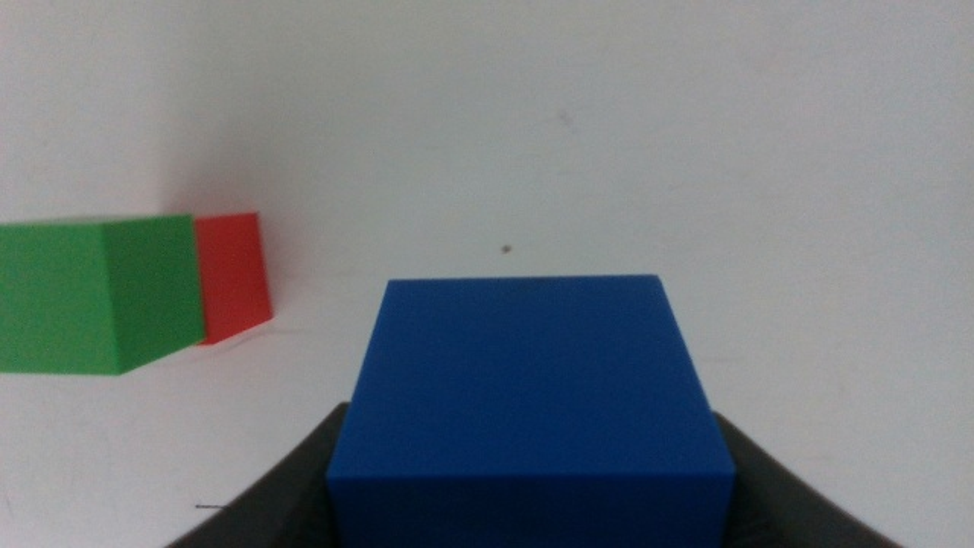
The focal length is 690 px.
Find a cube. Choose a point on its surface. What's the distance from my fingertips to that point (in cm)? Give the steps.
Where the fingertips would meet: at (519, 463), depth ≈ 11.9 cm
Cube: at (531, 399), depth ≈ 10.2 cm
Forward = object depth - fingertip depth = 10.2 - 11.9 = -1.7 cm
Right of the fingertips ≈ 0.1 cm
Down from the fingertips ≈ -1.4 cm
Total distance = √(forward² + right² + down²) = √((-1.7)² + 0.1² + (-1.4)²) = 2.2 cm
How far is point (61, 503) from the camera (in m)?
0.35
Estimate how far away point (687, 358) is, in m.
0.11
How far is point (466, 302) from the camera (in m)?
0.12
